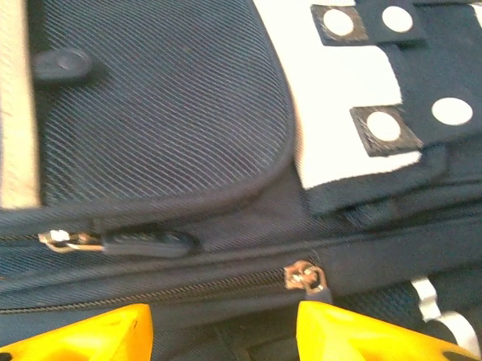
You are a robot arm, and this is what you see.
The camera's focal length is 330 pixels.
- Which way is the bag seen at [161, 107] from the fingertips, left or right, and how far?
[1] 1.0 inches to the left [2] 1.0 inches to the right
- [1] 1.0 inches to the left
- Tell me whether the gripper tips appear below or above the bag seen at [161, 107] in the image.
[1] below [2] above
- [1] below
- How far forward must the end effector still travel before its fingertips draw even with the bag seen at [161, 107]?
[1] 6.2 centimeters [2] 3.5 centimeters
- [1] 6.2 centimeters
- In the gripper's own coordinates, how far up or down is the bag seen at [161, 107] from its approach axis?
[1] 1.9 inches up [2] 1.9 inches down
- [1] 1.9 inches up
